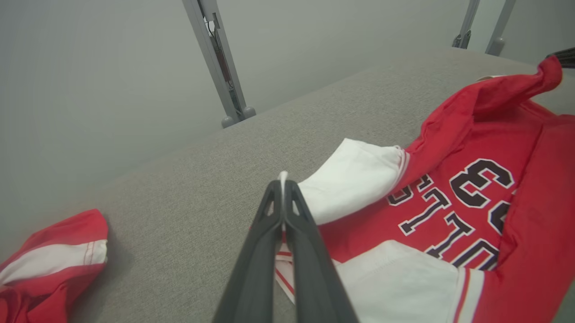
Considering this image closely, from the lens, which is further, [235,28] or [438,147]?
[235,28]

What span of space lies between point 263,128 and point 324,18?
1.532ft

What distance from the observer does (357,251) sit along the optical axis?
20.1 cm

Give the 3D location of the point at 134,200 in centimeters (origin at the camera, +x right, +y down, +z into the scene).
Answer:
(-21.7, 4.4, 30.4)

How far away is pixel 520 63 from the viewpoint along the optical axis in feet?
1.42

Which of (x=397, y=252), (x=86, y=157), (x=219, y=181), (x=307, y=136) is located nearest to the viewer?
(x=397, y=252)

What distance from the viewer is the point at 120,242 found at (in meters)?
0.25

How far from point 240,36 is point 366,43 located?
1.425 feet

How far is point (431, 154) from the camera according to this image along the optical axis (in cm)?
22.3

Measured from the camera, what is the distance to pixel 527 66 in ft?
1.36

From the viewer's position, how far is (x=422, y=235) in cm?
20.3

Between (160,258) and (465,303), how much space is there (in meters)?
0.27

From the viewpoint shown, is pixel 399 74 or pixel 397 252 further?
pixel 399 74

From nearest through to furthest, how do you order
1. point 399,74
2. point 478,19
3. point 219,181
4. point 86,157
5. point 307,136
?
1. point 219,181
2. point 307,136
3. point 399,74
4. point 86,157
5. point 478,19

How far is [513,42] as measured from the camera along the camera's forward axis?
0.78 meters

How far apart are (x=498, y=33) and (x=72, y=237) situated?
134.3 centimetres

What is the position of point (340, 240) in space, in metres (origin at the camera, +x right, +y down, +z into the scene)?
(0.049, 0.068, 0.211)

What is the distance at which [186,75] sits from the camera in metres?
0.56

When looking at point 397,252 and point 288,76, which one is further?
point 288,76

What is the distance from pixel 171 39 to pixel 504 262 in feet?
2.18

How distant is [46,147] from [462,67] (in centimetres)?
92.9

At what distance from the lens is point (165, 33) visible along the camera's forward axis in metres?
0.49

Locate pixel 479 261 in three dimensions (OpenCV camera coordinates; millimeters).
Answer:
(159, 78, 180)
